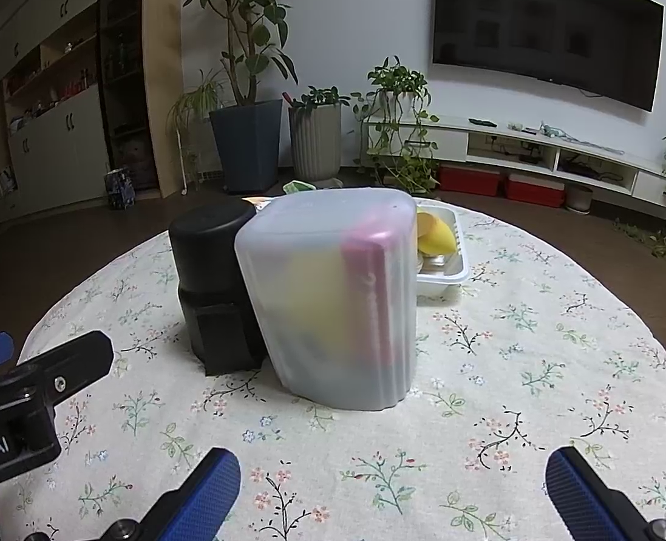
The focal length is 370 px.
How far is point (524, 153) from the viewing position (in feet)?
6.088

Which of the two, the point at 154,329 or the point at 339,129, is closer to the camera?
the point at 154,329

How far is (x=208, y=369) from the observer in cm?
27.3

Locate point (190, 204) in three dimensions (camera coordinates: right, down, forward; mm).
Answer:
(-859, -420, 2122)

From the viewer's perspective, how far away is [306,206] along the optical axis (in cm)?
23.5

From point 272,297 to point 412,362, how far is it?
0.104 m

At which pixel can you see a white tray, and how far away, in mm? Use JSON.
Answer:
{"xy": [448, 278], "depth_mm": 319}

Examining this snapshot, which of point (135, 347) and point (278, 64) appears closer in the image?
point (135, 347)

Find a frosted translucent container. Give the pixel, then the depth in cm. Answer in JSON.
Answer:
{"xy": [339, 296], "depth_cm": 19.9}

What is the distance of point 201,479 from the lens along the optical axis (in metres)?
0.079

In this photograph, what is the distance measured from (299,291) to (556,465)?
15.6 centimetres

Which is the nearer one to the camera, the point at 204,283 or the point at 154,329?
the point at 204,283

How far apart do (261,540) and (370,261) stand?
0.161 meters

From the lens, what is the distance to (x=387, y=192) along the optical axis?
24.1cm

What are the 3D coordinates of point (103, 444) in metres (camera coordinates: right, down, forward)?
(-0.179, 0.116, 0.219)

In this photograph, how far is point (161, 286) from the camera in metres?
0.402

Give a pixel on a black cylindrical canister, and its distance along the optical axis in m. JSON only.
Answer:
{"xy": [210, 280], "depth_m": 0.249}

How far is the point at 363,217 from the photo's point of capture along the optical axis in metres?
0.206

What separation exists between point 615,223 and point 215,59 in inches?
103.71

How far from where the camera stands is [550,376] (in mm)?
243

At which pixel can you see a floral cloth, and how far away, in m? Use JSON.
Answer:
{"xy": [511, 384], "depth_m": 0.242}
